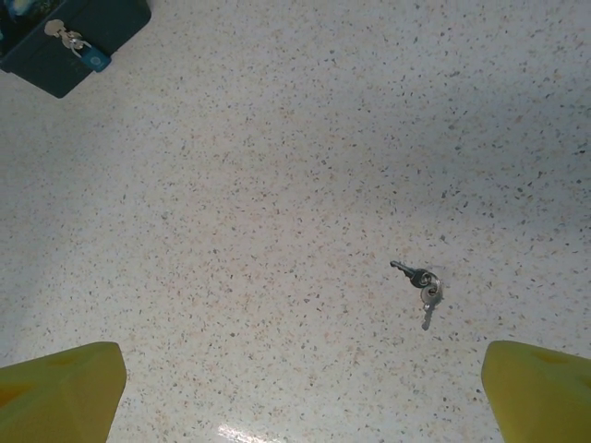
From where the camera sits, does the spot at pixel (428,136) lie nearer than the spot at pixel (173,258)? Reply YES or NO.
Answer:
YES
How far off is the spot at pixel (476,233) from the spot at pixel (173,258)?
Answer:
Measured point to point, the spot at pixel (173,258) and the spot at pixel (476,233) are 0.258 m apart.
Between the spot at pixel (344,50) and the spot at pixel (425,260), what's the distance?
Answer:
The distance from the spot at pixel (344,50) to the spot at pixel (425,260) is 0.197 m.
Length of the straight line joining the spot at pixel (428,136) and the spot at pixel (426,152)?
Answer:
The distance of the spot at pixel (428,136) from the spot at pixel (426,152) is about 0.014 m.
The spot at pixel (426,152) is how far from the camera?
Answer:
The distance between the lens and the spot at pixel (426,152) is 0.271 m.
